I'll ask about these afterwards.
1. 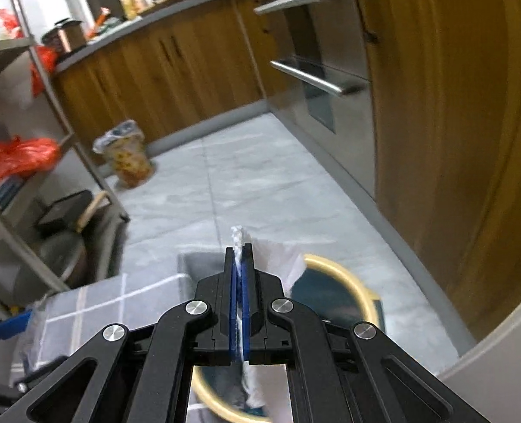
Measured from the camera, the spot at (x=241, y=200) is 99.0 centimetres away.
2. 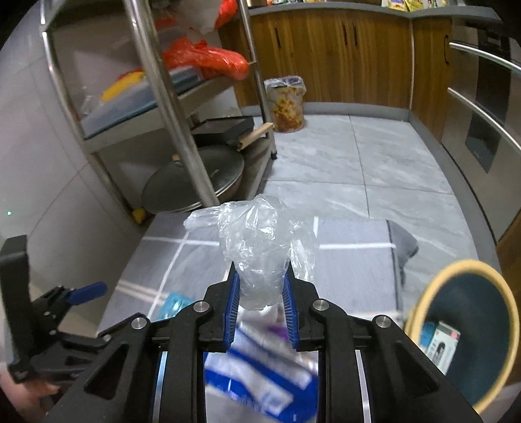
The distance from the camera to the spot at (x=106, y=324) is 27.5 centimetres.
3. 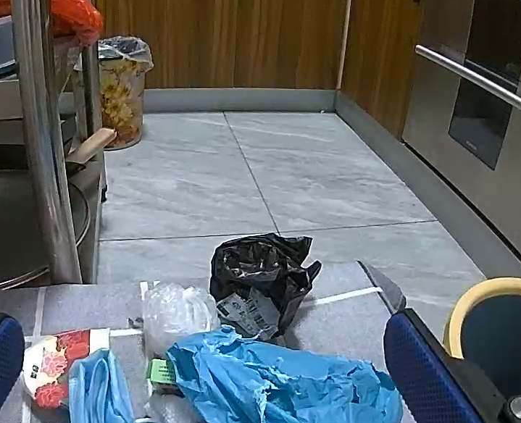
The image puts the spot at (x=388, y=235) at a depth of 104.4 centimetres.
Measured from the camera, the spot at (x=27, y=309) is 42.8 centimetres away.
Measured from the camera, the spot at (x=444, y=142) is 107.1 centimetres away.
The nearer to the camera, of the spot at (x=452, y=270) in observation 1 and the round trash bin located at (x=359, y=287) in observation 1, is the round trash bin located at (x=359, y=287) in observation 1.
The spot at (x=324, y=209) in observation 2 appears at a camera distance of 69.3 centimetres.
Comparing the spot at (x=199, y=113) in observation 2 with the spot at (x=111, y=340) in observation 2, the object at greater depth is the spot at (x=199, y=113) in observation 2.
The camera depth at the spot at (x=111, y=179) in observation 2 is 49.8 centimetres.
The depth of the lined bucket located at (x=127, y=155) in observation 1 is 118.3 centimetres.
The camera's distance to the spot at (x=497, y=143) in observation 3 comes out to 87.4 centimetres.
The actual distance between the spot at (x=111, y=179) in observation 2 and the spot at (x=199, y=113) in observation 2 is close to 62.6 centimetres.
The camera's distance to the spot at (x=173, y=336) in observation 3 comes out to 38.5 centimetres.
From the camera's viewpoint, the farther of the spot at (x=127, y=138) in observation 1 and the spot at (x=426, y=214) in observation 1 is the spot at (x=127, y=138) in observation 1.
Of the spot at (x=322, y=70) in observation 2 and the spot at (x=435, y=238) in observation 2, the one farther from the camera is the spot at (x=322, y=70) in observation 2.
